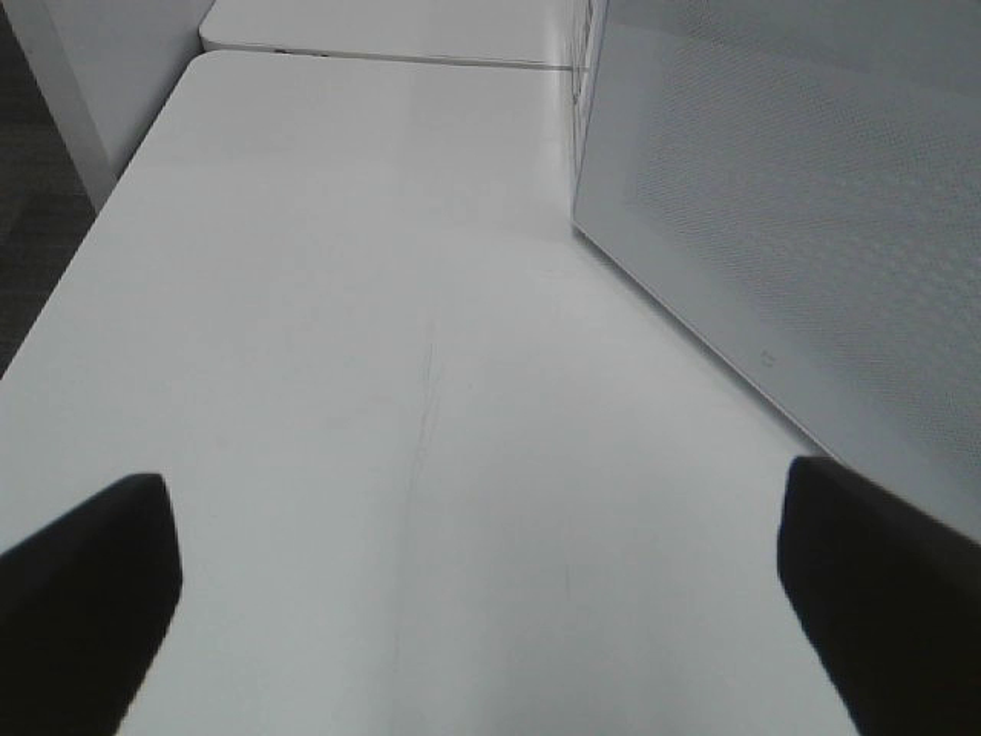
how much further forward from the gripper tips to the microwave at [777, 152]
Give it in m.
0.271 metres

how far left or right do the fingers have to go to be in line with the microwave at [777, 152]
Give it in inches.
right 5.7 inches

